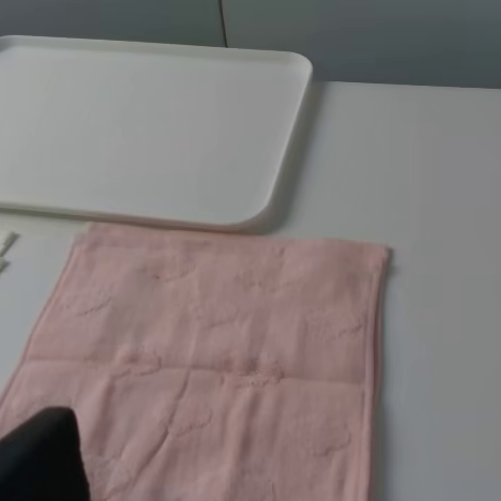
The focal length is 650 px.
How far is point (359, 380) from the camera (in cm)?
41.1
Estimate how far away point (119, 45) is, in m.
0.68
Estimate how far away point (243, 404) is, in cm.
40.3
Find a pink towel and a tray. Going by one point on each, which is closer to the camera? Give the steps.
Pink towel: pixel (212, 359), depth ~ 42.8 cm
Tray: pixel (142, 133), depth ~ 59.6 cm
Compare the depths: 42.8 < 59.6
Closer: pink towel
